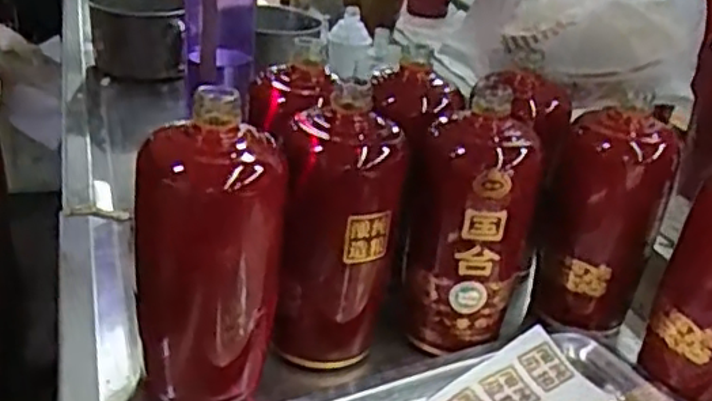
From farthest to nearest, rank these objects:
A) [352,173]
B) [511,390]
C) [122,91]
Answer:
[122,91], [511,390], [352,173]

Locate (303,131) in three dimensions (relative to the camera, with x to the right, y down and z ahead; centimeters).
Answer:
(-3.2, -4.2, 46.6)

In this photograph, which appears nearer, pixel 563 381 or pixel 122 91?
pixel 563 381

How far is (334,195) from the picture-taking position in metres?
0.471

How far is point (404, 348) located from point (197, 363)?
15.4 centimetres

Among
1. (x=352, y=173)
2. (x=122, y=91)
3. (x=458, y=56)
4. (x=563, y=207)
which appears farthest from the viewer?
(x=122, y=91)

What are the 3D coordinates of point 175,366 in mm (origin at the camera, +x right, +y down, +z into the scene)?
(-112, 103, 480)

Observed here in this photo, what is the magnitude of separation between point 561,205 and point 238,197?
0.957ft

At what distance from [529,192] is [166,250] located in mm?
236

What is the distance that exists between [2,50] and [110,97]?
95.9cm

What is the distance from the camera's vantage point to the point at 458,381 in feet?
1.660

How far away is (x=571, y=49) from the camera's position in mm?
586

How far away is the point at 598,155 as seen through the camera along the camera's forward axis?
1.773 ft

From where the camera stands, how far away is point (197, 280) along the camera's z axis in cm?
45.8

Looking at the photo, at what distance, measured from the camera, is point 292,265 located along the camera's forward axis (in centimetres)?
49.8

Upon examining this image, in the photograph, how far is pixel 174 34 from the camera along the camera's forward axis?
3.024 feet

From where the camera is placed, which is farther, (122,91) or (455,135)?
(122,91)

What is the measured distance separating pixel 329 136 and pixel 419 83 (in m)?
0.127

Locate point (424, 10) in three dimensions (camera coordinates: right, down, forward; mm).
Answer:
(113, -314, 1260)

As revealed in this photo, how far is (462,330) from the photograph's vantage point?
1.727ft

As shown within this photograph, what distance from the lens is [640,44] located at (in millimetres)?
578

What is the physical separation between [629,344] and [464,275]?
177 millimetres
